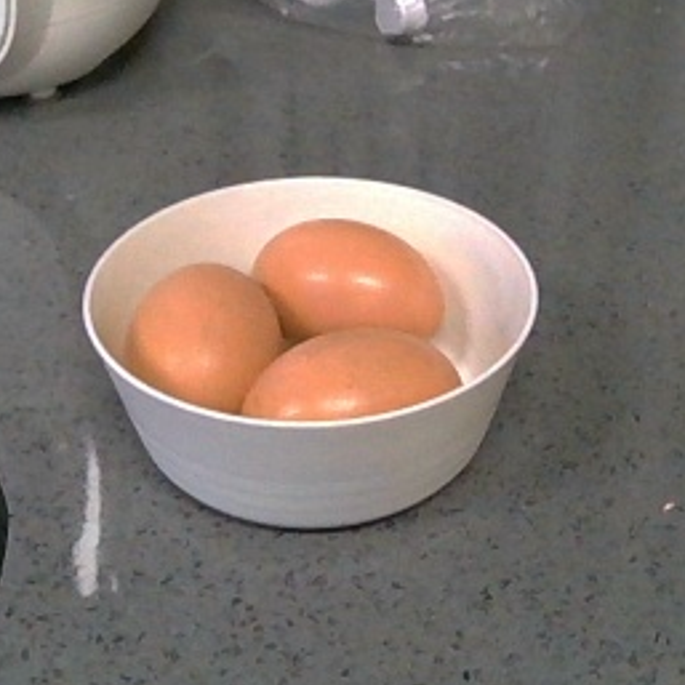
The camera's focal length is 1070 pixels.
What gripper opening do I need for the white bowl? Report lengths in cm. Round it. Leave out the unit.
11
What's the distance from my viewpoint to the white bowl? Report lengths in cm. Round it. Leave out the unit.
24
